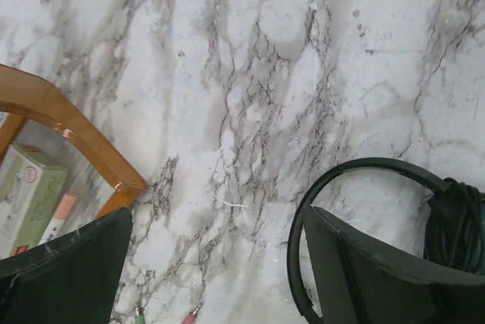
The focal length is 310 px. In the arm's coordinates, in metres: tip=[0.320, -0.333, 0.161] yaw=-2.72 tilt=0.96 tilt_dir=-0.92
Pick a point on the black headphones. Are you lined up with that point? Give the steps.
Black headphones: pixel (455, 194)
Spot straight below the gripper: (274, 203)
Error right in the picture ≈ 0.131 m
Error up in the picture ≈ 0.008 m
Picture right, in the arm's axes = (cos(yaw), sin(yaw)) = (cos(-2.72), sin(-2.72)) = (-0.912, -0.409)
Picture up, in the arm's axes = (-sin(yaw), cos(yaw)) = (0.409, -0.912)
Move = error right × picture right + error up × picture up = 0.131 × (-0.912, -0.409) + 0.008 × (0.409, -0.912) = (-0.116, -0.061) m
New position = tip + move = (0.320, -0.333) + (-0.116, -0.061) = (0.204, -0.394) m
Distance to move = √((-0.116)² + (-0.061)²) = 0.131 m
Lined up (within 0.02 m)? 0.131 ≥ 0.02, so no
